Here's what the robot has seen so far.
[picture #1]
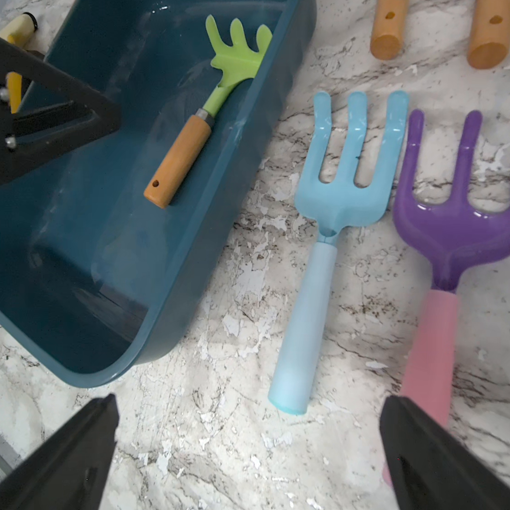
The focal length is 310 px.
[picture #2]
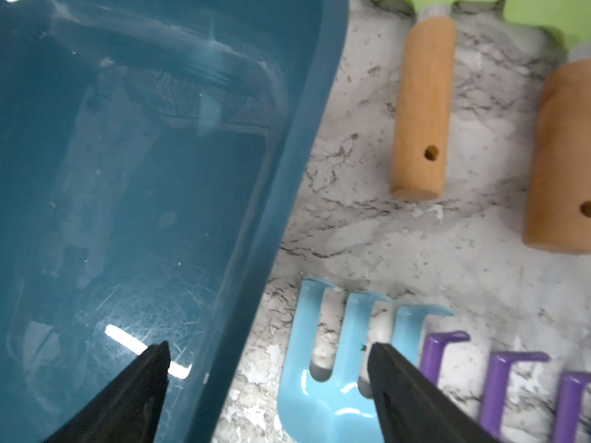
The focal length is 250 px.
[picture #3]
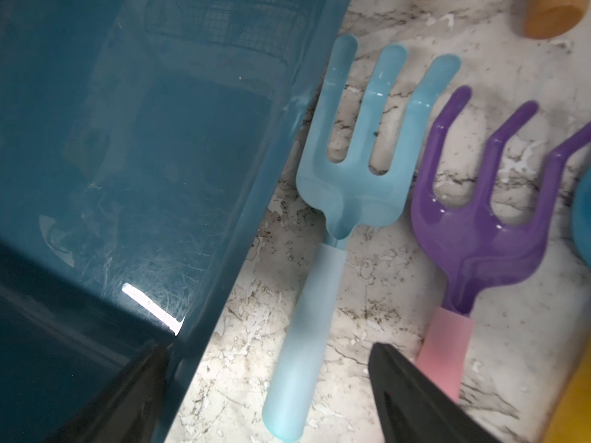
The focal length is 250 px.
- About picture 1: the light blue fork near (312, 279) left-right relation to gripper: Right.
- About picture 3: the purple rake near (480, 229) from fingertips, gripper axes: 12.0 centimetres to the right, then 2.2 centimetres up, then 5.9 centimetres forward.
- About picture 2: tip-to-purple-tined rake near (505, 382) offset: 12.0 centimetres to the right, then 3.5 centimetres down, then 1.5 centimetres forward.
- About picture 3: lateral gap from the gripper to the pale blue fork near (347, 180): 5.0 centimetres to the right.
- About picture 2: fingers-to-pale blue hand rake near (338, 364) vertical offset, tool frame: 3.6 centimetres down.
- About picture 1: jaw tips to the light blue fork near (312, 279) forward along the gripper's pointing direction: 10.8 centimetres.
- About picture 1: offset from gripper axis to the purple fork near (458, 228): 13.1 centimetres to the right, then 1.2 centimetres up.
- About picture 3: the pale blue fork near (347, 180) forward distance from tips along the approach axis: 8.0 centimetres.
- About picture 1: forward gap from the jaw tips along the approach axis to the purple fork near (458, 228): 10.8 centimetres.
